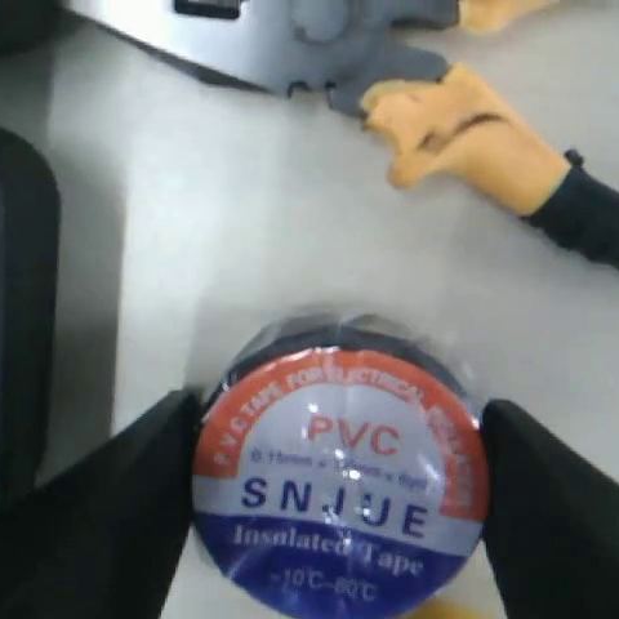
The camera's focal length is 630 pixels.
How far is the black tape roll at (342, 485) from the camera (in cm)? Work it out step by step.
Real size: about 4.8 cm
Edge pixels: (194, 466), (486, 466)
Size in the image = 486 - 194 = 292 px
Depth = focal length * real size / size in the image = 630 * 4.8 / 292 = 10.4 cm
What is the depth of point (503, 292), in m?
0.119
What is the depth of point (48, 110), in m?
0.115
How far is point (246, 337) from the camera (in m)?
0.122
